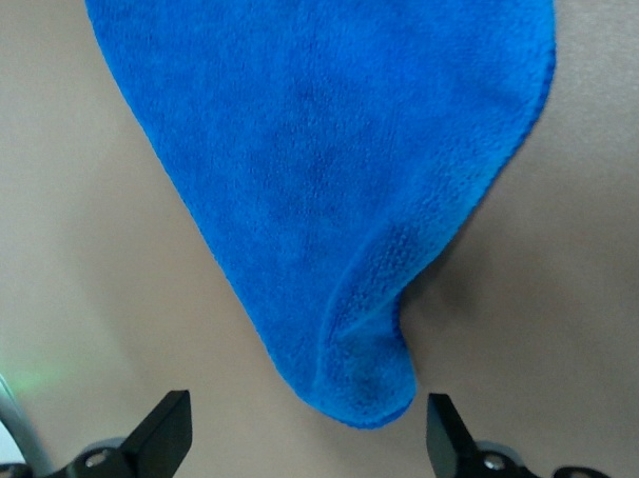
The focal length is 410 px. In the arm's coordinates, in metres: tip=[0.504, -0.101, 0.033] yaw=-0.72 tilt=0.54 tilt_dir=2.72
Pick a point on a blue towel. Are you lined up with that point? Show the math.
Blue towel: at (329, 136)
Where the gripper would land: (319, 396)
Gap right in the image ≈ -0.011 m (as if seen from straight overhead; perspective puts the point's pixel right of the landing spot)
Gap up in the image ≈ 0.103 m
Image right, in the arm's axes = (cos(yaw), sin(yaw)) = (cos(-0.72), sin(-0.72)) = (0.752, -0.659)
Image up, in the arm's axes = (-sin(yaw), cos(yaw)) = (0.659, 0.752)
Move = gap right × image right + gap up × image up = -0.011 × (0.752, -0.659) + 0.103 × (0.659, 0.752) = (0.060, 0.085) m
Goal = tip + move = (0.504, -0.101) + (0.060, 0.085) = (0.564, -0.016) m
Length of the move = √(0.060² + 0.085²) = 0.104 m
Lined up (within 0.02 m)? 0.104 ≥ 0.02, so no
